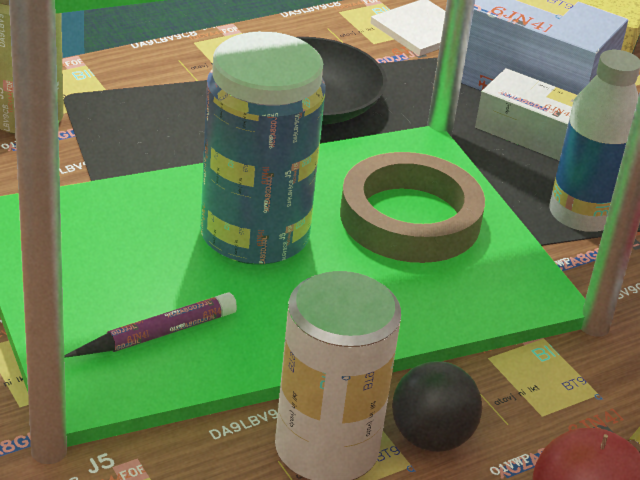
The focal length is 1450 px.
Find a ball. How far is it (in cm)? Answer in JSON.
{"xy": [437, 406], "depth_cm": 88.8}
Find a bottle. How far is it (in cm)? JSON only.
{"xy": [596, 143], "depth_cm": 107.4}
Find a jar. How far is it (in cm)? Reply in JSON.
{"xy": [261, 147], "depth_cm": 96.7}
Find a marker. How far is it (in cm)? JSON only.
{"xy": [159, 325], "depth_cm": 95.7}
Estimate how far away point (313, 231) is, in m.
1.073
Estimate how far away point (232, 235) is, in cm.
101.7
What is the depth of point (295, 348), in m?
0.840
